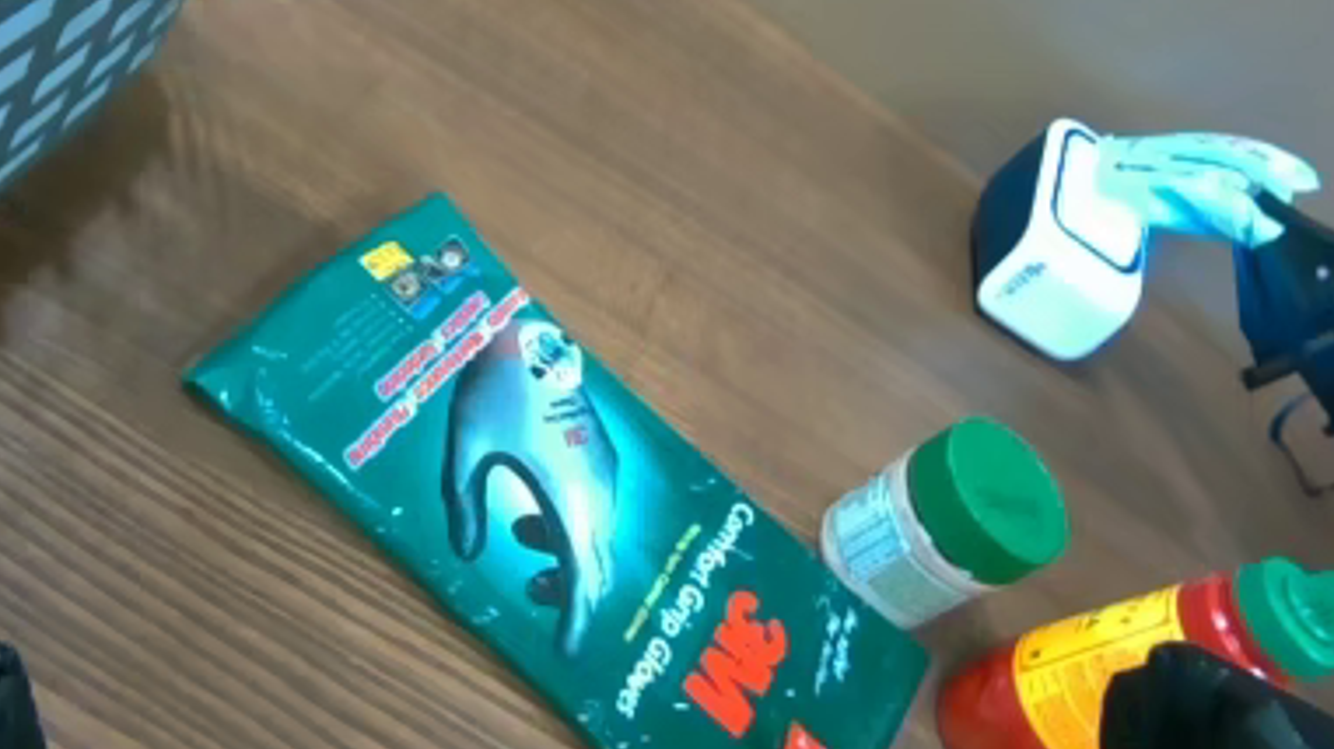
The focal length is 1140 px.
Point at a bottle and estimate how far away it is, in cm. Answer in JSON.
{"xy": [950, 526], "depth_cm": 44.4}
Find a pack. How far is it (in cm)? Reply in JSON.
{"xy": [414, 383], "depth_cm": 41.3}
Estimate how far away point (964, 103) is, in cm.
77.1
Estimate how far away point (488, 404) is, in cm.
42.5
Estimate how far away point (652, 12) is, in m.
0.688
